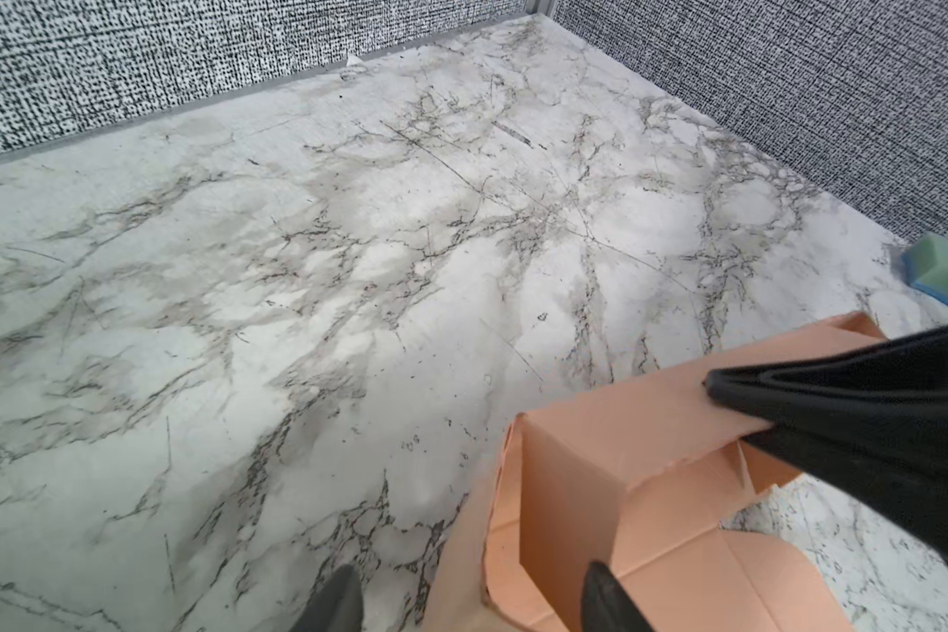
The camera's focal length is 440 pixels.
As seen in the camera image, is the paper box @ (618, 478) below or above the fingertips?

above

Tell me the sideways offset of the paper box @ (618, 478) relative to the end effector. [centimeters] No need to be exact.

3 centimeters to the right

